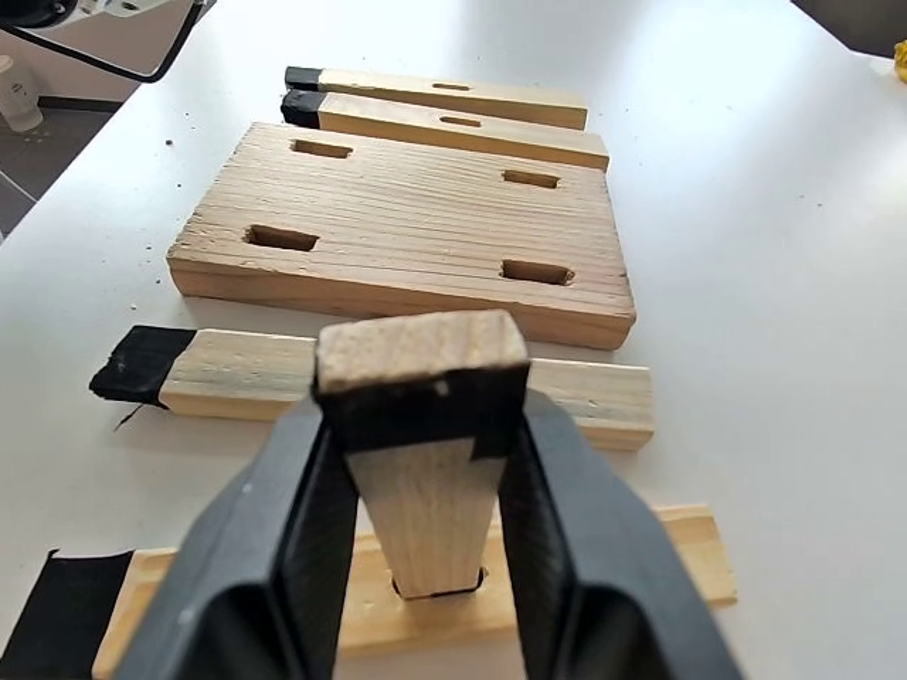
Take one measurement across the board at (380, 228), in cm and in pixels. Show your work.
Real size ≈ 23.0 cm
Endpoints: (199, 205), (623, 260)
Size in the image = √((623 − 199)² + (260 − 205)²) = 428 px
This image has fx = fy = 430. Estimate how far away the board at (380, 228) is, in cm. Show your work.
Distance = focal length × real size / size in the image = 430 × 23.0 / 428 = 23.1 cm
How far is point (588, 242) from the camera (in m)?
0.236
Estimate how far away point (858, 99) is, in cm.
43.3
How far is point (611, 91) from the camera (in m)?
0.395
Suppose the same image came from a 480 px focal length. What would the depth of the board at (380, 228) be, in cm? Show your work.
Distance = focal length × real size / size in the image = 480 × 23.0 / 428 = 25.8 cm
